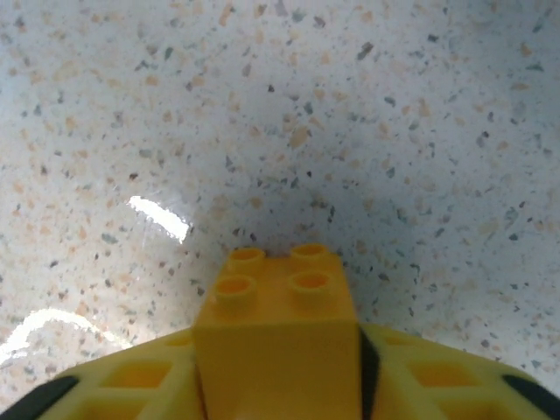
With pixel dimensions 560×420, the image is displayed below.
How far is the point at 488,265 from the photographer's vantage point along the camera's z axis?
91mm

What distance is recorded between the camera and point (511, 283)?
92 mm

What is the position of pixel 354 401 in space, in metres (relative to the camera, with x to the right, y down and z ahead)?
(0.015, 0.038, 0.069)

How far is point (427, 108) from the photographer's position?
0.264 feet

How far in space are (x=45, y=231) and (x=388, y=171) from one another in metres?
0.095

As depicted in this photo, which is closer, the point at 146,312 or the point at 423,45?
the point at 423,45

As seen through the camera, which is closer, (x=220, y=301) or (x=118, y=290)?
(x=220, y=301)

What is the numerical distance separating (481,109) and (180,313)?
96mm

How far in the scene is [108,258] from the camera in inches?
3.81

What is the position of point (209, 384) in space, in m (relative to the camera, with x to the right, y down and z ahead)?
(-0.014, 0.034, 0.068)

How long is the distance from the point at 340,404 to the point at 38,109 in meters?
0.100

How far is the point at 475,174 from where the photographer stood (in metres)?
0.084

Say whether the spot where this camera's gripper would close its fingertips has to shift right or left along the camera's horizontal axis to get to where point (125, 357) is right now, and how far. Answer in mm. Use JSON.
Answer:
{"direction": "left", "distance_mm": 34}

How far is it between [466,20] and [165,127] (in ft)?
0.242

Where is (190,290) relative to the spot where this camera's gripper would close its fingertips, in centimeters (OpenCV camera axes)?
(-2.7, -1.2, 0.5)

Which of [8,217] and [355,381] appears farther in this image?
[8,217]

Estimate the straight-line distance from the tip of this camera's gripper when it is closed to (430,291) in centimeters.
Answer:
4.2

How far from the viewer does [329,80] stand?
0.080 metres

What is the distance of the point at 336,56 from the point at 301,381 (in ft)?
0.232

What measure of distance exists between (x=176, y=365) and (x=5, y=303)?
0.238ft

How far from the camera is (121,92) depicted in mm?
84

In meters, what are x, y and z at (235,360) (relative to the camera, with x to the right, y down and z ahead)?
(-0.009, 0.028, 0.066)

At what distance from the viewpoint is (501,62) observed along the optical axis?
0.077 m

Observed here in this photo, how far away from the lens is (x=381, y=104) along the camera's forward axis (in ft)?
0.266
